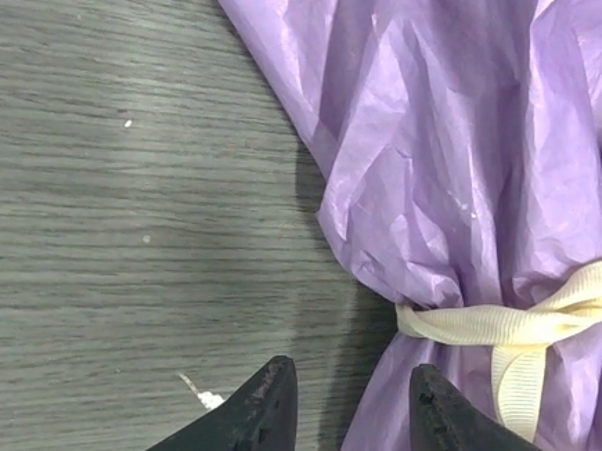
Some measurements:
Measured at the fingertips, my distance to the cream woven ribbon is 4cm.
